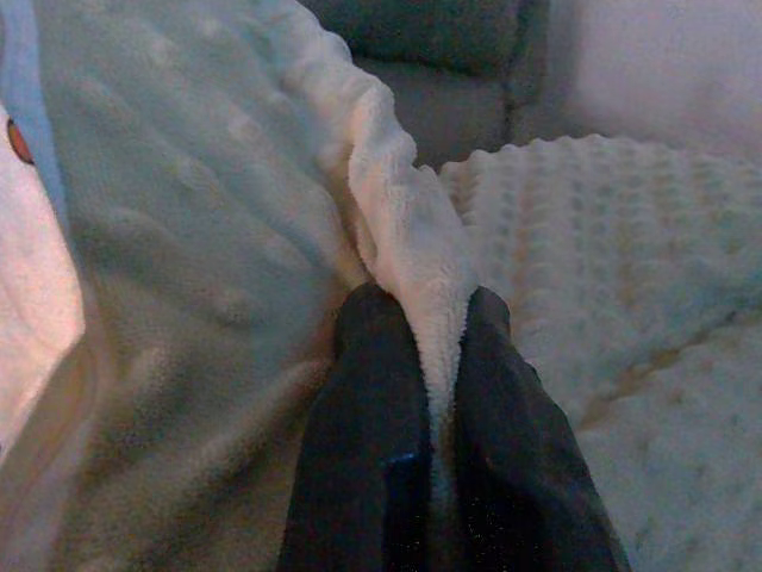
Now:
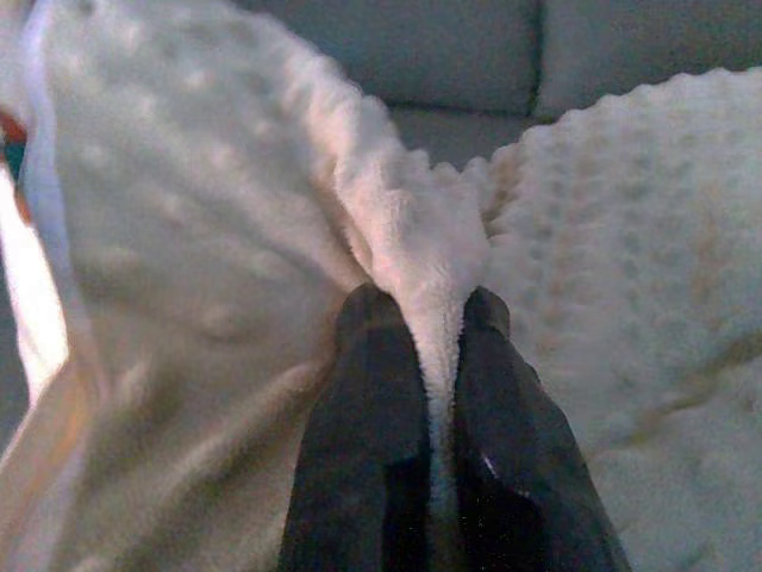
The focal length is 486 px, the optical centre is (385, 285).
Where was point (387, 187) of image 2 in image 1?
moved
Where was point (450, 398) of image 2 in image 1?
moved
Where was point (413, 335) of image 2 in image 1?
moved
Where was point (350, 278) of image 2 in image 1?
moved
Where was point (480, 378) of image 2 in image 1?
on the gripper
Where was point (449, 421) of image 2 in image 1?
moved
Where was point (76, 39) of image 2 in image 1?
out of view
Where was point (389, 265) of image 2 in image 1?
moved
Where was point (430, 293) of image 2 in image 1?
moved
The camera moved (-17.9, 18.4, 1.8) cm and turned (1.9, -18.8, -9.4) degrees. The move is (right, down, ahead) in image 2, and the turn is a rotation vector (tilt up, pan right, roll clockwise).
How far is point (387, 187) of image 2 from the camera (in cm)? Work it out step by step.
Match in image 1: it moved, so can't triangulate
Depth by eye ~ 9.7 cm
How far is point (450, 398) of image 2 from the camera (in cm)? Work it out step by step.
Match in image 1: it moved, so can't triangulate
Depth by eye ~ 6.8 cm
